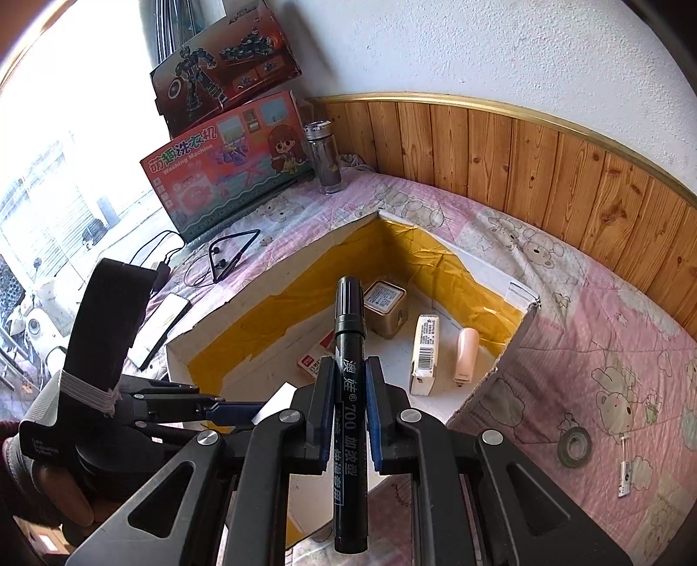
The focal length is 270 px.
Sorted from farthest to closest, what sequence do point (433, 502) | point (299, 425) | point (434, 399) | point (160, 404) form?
point (434, 399) > point (160, 404) > point (299, 425) > point (433, 502)

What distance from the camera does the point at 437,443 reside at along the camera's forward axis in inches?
2.47

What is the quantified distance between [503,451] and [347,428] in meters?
0.06

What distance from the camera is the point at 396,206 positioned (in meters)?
0.55

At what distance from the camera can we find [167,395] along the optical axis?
12.0 cm

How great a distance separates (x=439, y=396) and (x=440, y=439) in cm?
23.8

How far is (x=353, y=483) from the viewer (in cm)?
7.7

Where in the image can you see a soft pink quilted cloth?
(610, 348)

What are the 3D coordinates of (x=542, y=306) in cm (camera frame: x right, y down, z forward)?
(28.3, 2.2, 32.0)

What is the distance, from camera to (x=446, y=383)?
0.928 feet

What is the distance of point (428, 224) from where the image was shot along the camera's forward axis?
1.641 feet

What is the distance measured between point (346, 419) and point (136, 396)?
4.66 inches

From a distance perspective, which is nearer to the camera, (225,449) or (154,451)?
(225,449)

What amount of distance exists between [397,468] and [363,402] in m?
0.04

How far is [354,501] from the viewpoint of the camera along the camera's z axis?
0.07 m

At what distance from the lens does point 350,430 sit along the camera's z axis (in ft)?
0.30

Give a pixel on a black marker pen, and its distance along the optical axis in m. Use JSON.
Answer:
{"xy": [350, 392], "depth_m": 0.101}

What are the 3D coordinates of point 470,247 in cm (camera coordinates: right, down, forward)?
(21.8, -7.9, 44.6)

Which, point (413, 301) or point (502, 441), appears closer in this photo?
point (502, 441)
